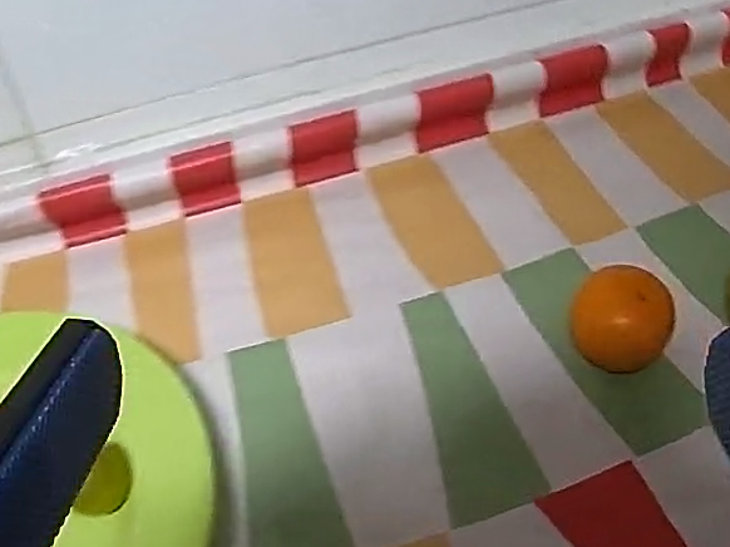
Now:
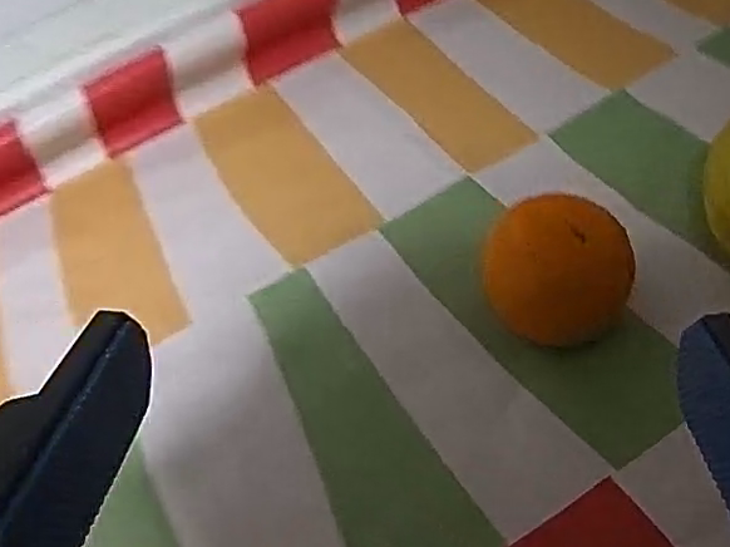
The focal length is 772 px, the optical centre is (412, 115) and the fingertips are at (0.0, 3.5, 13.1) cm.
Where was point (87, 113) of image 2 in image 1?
[287, 148]
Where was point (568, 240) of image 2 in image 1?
[633, 300]
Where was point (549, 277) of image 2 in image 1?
[615, 323]
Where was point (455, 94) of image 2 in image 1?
[571, 185]
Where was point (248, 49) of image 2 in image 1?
[419, 123]
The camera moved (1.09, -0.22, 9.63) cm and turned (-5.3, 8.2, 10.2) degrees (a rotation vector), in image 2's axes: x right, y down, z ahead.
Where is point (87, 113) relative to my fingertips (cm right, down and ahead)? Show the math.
Same point in image 1: (287, 148)
Lens distortion: too large to triangulate
Estimated depth ≈ 29.4 cm
Right of the camera ≈ -13.2 cm
Down from the camera ≈ -0.1 cm
Offset = (right, down, depth) - fingertips = (-13.2, -0.1, 29.4) - (0.0, 3.5, 13.1) = (-13.2, -3.6, 16.3) cm
Between the fingers? no
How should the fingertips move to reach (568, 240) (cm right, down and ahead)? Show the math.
Same point in image 1: (633, 300)
Lens distortion: too large to triangulate
Estimated depth ≈ 19.1 cm
Right of the camera ≈ 4.0 cm
Down from the camera ≈ 3.2 cm
Offset = (right, down, depth) - fingertips = (4.0, 3.2, 19.1) - (0.0, 3.5, 13.1) = (4.0, -0.3, 6.0) cm
Between the fingers? no
